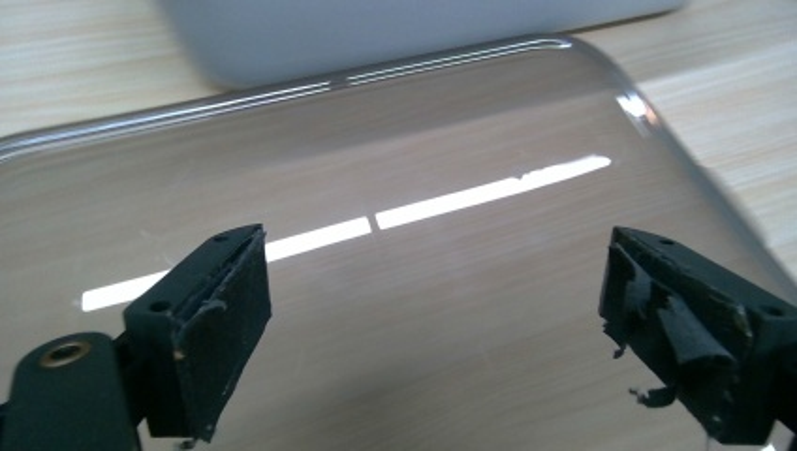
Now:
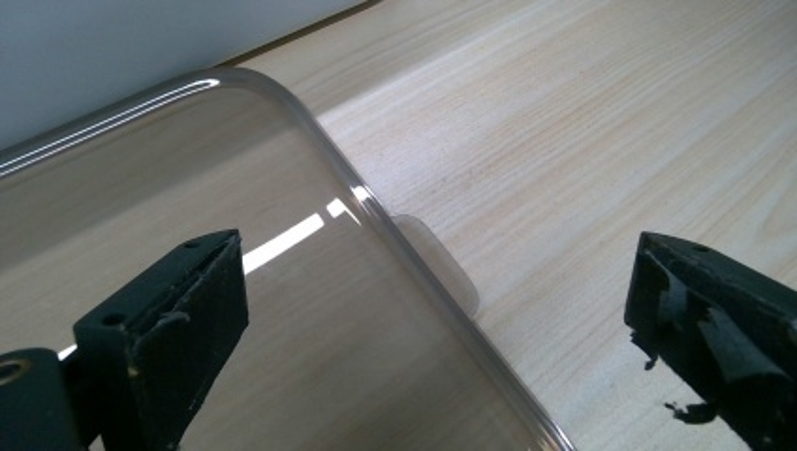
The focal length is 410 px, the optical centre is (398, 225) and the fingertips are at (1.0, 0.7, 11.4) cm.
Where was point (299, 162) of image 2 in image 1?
[610, 114]
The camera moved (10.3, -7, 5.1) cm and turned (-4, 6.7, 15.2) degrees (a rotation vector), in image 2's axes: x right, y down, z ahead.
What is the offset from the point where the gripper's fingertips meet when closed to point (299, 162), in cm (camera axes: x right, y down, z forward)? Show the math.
Match in image 1: (610, 114)
Lens distortion: small
Without the rotation = (610, 114) rotated by (4, -6.7, -15.2) degrees = (519, 44)
Shift in x = 519 − 299 = 220 px
Pixels from centre = 519 − 398 = 121 px
Depth = (focal length × move right − pixels from centre × move ahead) ÷ shift = (410 × 10.3 − 121 × 5.1) ÷ 220 = (4223 − 617.1) ÷ 220 = 3605.9 ÷ 220 = 16.4 cm
Right of the camera = (x − centre x) × depth ÷ focal length = (299 − 398) × 16.4 ÷ 410 = -4.0 cm
Down from the camera = (y − centre y) × depth ÷ focal length = (162 − 225) × 16.4 ÷ 410 = -2.5 cm
Offset = (right, down, depth) − fingertips = (-4.0, -2.5, 16.4) − (1.0, 0.7, 11.4) = (-5.0, -3.2, 5.0) cm
Between the fingers? no
